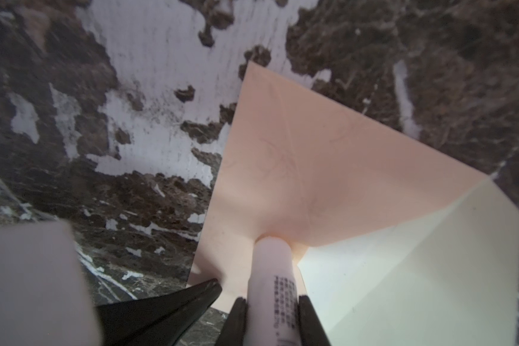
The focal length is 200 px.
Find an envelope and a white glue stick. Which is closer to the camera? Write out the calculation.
Envelope: at (399, 226), depth ≈ 10.3 cm
White glue stick: at (272, 327), depth ≈ 7.6 cm
Compare the depths: 7.6 < 10.3
Answer: white glue stick
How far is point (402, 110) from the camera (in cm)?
8.2
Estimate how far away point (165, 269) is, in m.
0.144
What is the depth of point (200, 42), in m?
0.080
